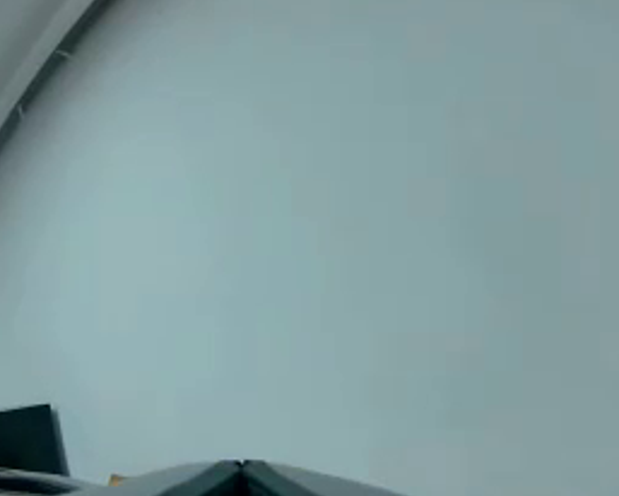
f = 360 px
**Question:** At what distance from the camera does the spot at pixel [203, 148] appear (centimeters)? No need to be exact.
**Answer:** 103

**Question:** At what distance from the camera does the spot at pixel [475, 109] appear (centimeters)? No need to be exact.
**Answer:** 71

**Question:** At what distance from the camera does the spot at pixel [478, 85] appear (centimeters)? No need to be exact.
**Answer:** 71

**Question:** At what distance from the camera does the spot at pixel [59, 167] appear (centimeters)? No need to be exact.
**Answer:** 147

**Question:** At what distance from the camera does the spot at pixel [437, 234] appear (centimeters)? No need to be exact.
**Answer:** 72

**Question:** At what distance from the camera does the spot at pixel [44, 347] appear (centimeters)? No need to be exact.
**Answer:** 140

